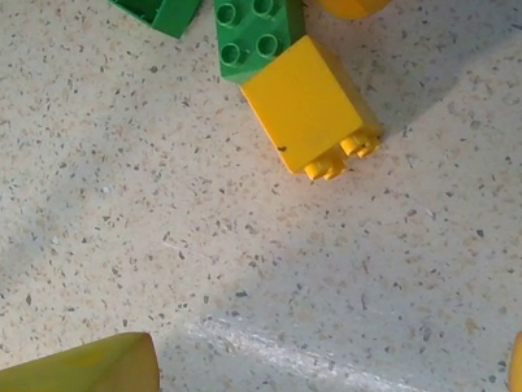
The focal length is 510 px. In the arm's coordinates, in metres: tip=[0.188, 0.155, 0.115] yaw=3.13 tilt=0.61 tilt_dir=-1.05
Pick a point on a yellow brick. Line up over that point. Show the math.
Yellow brick: at (308, 104)
Where the gripper would land: (424, 274)
Offset right in the picture ≈ -0.034 m
Offset up in the picture ≈ 0.062 m
Picture right, in the arm's axes = (cos(yaw), sin(yaw)) = (cos(3.13), sin(3.13)) = (-1.000, 0.012)
Picture up, in the arm's axes = (-sin(yaw), cos(yaw)) = (-0.012, -1.000)
Move = offset right · picture right + offset up · picture up = -0.034 · (-1.000, 0.012) + 0.062 · (-0.012, -1.000) = (0.033, -0.062) m
New position = tip + move = (0.188, 0.155) + (0.033, -0.062) = (0.221, 0.093) m
Distance to move = √(0.033² + (-0.062)²) = 0.070 m
Already lined up (within 0.02 m)? 0.070 ≥ 0.02, so no
